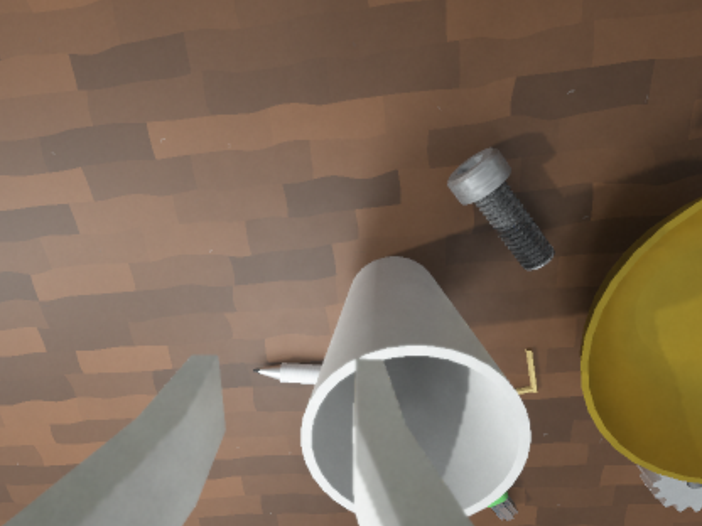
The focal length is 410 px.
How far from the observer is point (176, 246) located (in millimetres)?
211

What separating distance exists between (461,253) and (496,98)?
2.81 inches

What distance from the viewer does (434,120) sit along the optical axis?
0.187m

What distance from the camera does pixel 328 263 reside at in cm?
21.1

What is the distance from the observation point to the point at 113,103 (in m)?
0.189

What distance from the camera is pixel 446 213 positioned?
0.658ft

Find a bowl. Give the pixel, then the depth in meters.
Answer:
[691,341], 0.214 meters

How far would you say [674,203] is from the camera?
19.5 centimetres

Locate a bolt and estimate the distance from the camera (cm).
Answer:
(500, 206), 18.0 cm

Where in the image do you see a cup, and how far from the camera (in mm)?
[424, 388], 178 mm

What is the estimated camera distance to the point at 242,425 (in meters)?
0.248

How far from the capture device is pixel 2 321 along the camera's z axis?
0.755 ft

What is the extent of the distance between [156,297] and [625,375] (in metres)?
0.248

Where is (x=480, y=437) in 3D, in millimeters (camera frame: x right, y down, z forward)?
(43, 59, 139)

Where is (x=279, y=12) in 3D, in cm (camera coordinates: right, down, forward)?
(-3.0, -10.5, 17.5)
